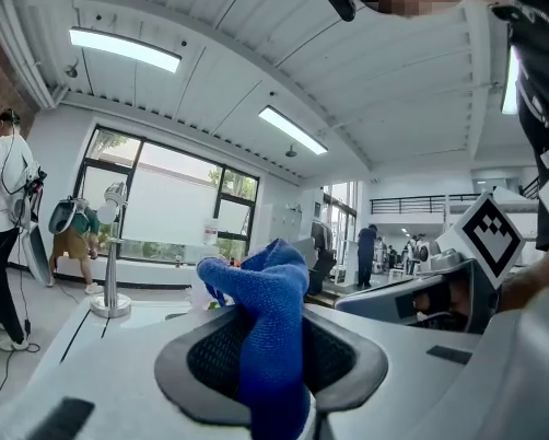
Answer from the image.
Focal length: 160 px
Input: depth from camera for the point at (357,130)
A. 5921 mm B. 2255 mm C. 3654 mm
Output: B
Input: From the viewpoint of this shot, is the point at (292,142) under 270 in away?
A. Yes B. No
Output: A
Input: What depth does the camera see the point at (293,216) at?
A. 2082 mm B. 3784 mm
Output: B
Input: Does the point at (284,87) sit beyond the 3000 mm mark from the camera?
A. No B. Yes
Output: A
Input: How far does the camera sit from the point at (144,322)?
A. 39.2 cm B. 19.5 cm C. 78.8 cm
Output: A
